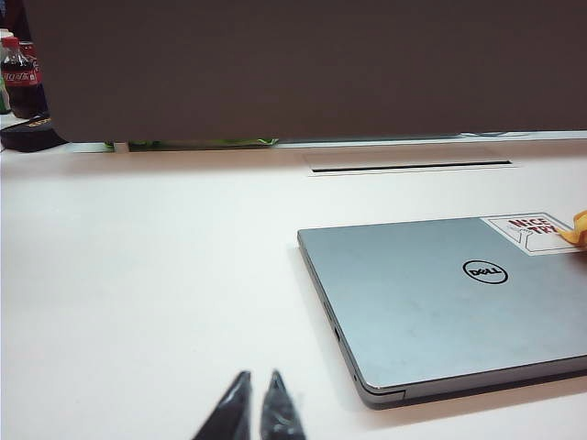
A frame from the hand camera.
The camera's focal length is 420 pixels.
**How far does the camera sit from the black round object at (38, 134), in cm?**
72.9 cm

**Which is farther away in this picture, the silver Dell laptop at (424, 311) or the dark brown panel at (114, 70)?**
the dark brown panel

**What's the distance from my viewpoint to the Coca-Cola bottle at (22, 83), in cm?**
84.9 cm

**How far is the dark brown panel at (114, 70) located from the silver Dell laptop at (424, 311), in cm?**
60.9 cm

